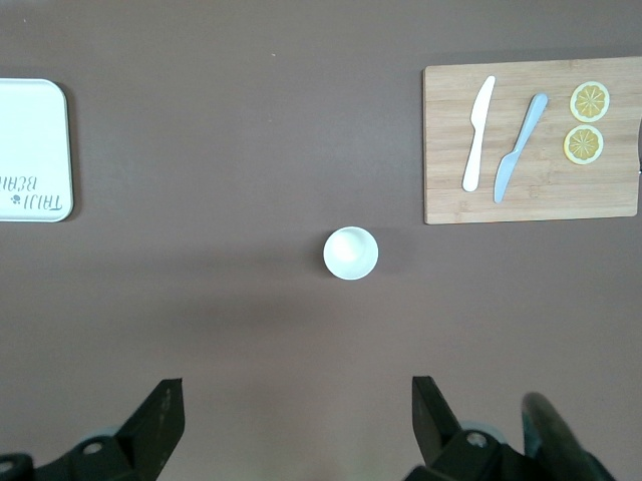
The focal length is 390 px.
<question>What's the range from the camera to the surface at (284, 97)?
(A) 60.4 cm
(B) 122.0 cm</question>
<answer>A</answer>
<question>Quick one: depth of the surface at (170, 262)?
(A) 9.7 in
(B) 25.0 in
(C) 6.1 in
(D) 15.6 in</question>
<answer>B</answer>
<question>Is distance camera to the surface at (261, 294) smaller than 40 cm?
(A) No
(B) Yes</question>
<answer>A</answer>
